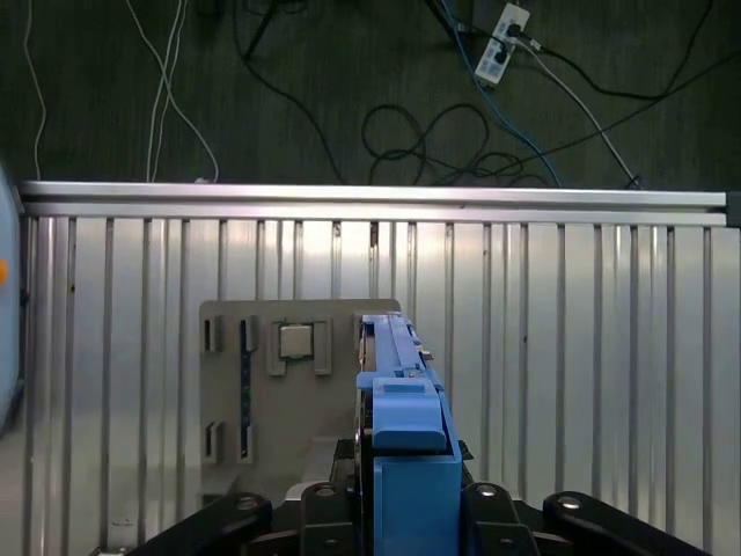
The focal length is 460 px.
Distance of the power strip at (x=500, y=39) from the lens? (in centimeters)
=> Roughly 131.3 cm
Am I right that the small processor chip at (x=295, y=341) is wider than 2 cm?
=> Yes
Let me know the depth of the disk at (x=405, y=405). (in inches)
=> Roughly 4.7 in
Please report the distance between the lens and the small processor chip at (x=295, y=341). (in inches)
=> Roughly 18.3 in
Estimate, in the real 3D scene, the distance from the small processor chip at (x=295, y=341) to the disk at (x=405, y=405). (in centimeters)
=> Roughly 35.8 cm
